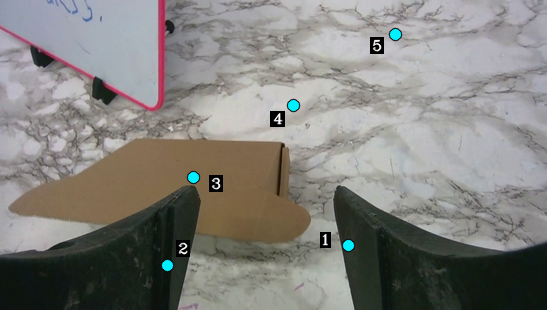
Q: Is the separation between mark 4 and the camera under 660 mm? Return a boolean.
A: true
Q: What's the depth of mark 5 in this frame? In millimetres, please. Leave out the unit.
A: 385
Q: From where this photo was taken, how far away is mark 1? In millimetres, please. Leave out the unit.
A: 120
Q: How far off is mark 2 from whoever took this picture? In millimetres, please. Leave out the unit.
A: 106
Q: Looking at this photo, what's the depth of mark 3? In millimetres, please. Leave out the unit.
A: 242
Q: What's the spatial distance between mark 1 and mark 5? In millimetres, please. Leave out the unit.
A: 362
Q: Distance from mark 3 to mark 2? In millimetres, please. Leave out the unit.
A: 141
